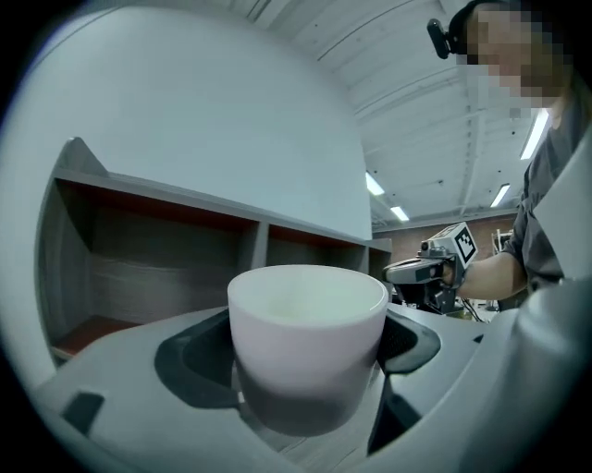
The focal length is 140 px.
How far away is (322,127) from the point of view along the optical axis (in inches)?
21.45

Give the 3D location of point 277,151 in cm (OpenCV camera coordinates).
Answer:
(-6.4, -25.6, 37.7)

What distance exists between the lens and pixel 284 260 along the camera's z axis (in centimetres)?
35.6

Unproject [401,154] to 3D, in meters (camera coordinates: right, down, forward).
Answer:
(1.669, -1.339, 1.791)

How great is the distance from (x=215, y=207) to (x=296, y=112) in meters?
0.553

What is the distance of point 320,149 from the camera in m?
0.512

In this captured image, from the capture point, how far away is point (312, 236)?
0.901ft

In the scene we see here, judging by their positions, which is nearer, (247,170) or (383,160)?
(247,170)

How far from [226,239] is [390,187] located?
359.3 centimetres

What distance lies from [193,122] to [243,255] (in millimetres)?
341

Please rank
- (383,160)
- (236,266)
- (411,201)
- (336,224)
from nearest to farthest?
(236,266) → (336,224) → (383,160) → (411,201)

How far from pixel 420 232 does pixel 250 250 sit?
554.1cm

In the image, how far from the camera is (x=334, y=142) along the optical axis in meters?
0.587

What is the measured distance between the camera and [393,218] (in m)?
4.551

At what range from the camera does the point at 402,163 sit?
6.538 feet

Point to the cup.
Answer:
[306, 333]

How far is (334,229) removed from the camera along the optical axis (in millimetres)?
500
